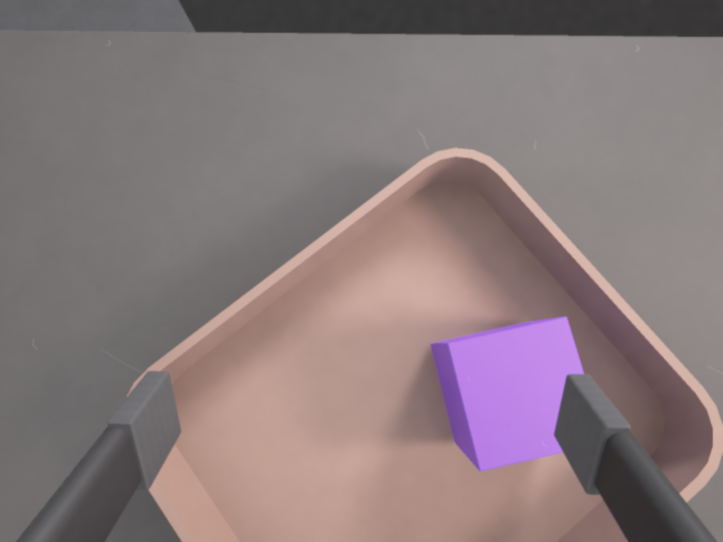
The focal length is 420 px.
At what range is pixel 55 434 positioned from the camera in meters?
0.220

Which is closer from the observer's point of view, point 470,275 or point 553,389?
point 553,389

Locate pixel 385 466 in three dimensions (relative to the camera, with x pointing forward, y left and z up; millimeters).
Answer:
(212, -12, -98)

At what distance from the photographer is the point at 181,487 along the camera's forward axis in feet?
0.642

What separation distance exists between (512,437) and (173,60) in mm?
274

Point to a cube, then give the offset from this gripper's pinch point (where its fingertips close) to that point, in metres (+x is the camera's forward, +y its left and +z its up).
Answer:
(506, 389), offset (0.057, -0.056, -0.012)

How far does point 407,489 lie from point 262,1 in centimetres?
64.8

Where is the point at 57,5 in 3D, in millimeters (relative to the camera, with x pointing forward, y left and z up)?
(1310, 941, 823)

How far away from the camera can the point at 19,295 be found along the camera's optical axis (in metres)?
0.233

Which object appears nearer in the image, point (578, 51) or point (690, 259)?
point (690, 259)

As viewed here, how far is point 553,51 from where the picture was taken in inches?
9.94

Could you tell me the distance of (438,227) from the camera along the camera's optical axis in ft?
0.762

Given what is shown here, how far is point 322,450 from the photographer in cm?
21.3

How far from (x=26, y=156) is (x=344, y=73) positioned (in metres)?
0.193

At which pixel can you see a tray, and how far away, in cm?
(362, 389), 21.8 cm

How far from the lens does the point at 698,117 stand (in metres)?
0.244

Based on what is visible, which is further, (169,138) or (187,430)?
(169,138)

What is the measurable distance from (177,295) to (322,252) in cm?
8.8

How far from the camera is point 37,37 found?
261 millimetres
